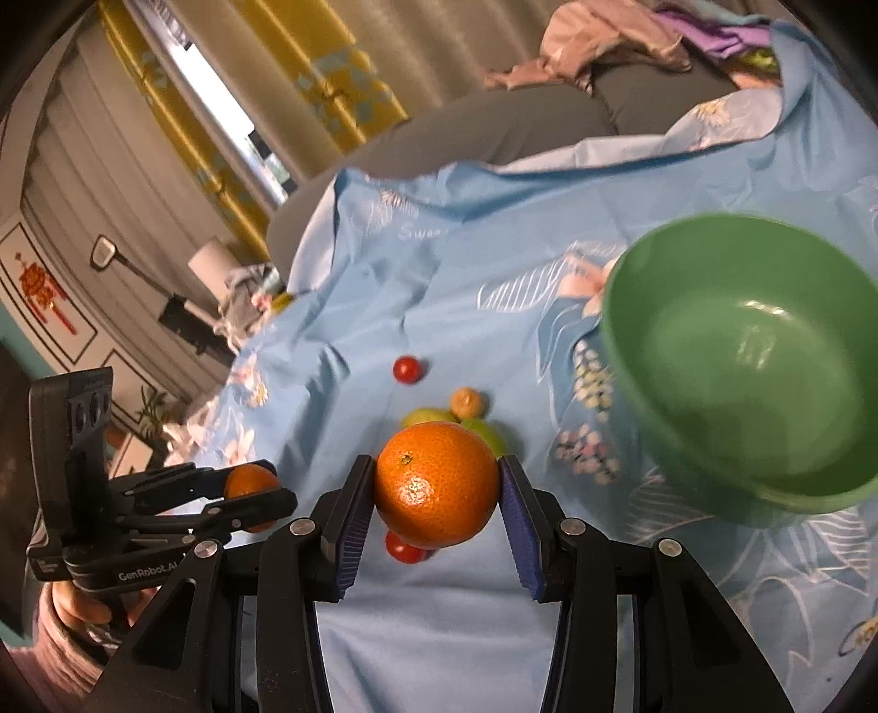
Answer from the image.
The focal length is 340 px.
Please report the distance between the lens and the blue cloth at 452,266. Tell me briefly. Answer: Somewhere near 42.0cm.
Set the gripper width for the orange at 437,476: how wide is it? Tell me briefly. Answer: The orange at 437,476: about 4.0cm.
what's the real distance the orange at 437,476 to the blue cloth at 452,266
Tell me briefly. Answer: roughly 36.6cm
